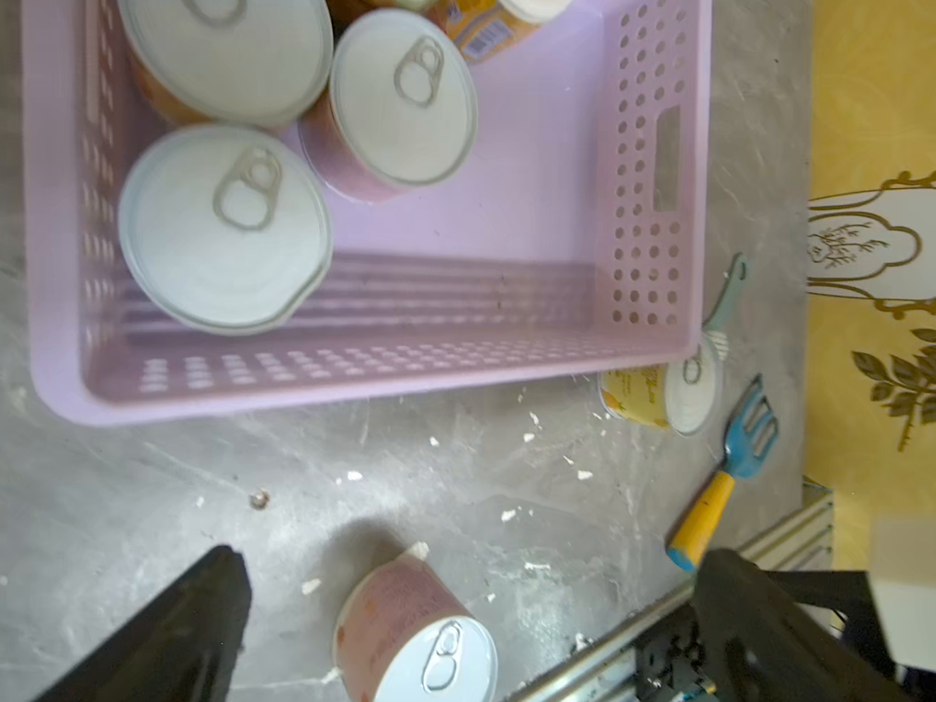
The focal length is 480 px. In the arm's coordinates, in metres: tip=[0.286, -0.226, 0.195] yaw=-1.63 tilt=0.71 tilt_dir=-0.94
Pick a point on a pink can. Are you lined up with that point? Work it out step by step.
Pink can: at (413, 644)
Where the gripper would land if it went straight down: (267, 393)
Gap right in the image ~ 0.055 m
Gap up in the image ~ -0.115 m
Image right, in the arm's axes = (cos(yaw), sin(yaw)) = (cos(-1.63), sin(-1.63)) = (-0.059, -0.998)
Image up, in the arm's axes = (-sin(yaw), cos(yaw)) = (0.998, -0.059)
Move = gap right * image right + gap up * image up = 0.055 * (-0.059, -0.998) + (-0.115) * (0.998, -0.059) = (-0.118, -0.048) m
Target = tip + move = (0.286, -0.226) + (-0.118, -0.048) = (0.168, -0.274) m
Length of the move = sqrt((-0.118)**2 + (-0.048)**2) = 0.127 m
Lined up (within 0.02 m)? 0.127 >= 0.02, so no
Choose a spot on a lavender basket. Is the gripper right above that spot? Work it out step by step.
Lavender basket: at (648, 202)
Where the gripper would land if it went straight down: (267, 393)
Gap right in the image ~ 0.254 m
Gap up in the image ~ 0.110 m
Image right, in the arm's axes = (cos(yaw), sin(yaw)) = (cos(-1.63), sin(-1.63)) = (-0.059, -0.998)
Image up, in the arm's axes = (-sin(yaw), cos(yaw)) = (0.998, -0.059)
Move = gap right * image right + gap up * image up = 0.254 * (-0.059, -0.998) + 0.110 * (0.998, -0.059) = (0.095, -0.260) m
Target = tip + move = (0.286, -0.226) + (0.095, -0.260) = (0.381, -0.486) m
Length of the move = sqrt(0.095**2 + (-0.260)**2) = 0.277 m
Lined up (within 0.02 m)? 0.277 >= 0.02, so no
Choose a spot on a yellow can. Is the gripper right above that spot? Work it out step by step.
Yellow can: at (660, 394)
Where the gripper would land if it went straight down: (267, 393)
Gap right in the image ~ 0.256 m
Gap up in the image ~ -0.021 m
Image right, in the arm's axes = (cos(yaw), sin(yaw)) = (cos(-1.63), sin(-1.63)) = (-0.059, -0.998)
Image up, in the arm's axes = (-sin(yaw), cos(yaw)) = (0.998, -0.059)
Move = gap right * image right + gap up * image up = 0.256 * (-0.059, -0.998) + (-0.021) * (0.998, -0.059) = (-0.036, -0.254) m
Target = tip + move = (0.286, -0.226) + (-0.036, -0.254) = (0.250, -0.480) m
Length of the move = sqrt((-0.036)**2 + (-0.254)**2) = 0.257 m
Lined up (within 0.02 m)? 0.257 >= 0.02, so no
